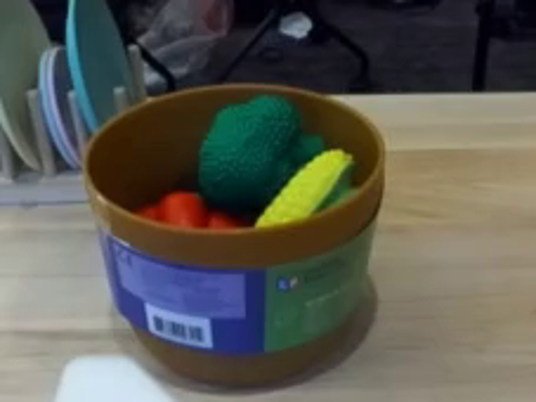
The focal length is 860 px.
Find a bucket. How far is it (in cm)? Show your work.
Location: (237, 301)
Endpoints: (102, 236), (369, 236)
Apparent size = 369 - 102 = 267 px
Real size ~ 11.7 cm
Depth = focal length * real size / apparent size = 860 * 11.7 / 267 = 37.7 cm
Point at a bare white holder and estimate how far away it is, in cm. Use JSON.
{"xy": [27, 187], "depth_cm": 53.7}
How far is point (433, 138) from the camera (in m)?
0.607
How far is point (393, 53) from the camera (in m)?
2.868
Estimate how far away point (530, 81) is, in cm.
264.0
